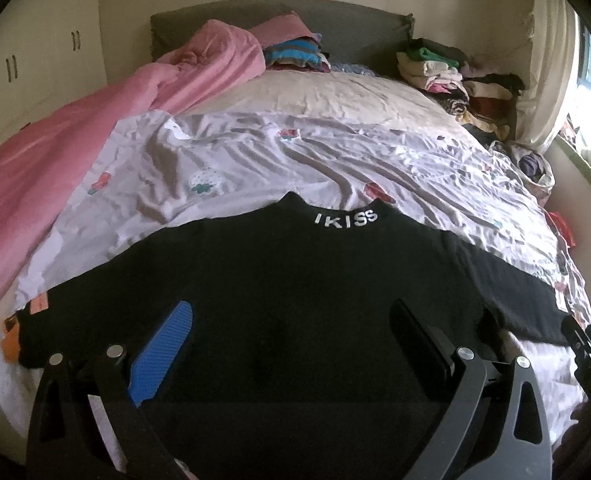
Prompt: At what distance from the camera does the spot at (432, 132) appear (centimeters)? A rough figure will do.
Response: Around 70 cm

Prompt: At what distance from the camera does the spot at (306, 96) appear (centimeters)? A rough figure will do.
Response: Around 84 cm

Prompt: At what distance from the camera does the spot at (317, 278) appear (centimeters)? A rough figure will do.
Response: Around 26 cm

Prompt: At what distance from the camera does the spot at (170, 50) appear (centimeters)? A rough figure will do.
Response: Around 131 cm

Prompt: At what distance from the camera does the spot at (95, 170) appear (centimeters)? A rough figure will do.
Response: Around 40 cm

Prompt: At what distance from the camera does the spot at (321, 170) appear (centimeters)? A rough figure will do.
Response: Around 43 cm

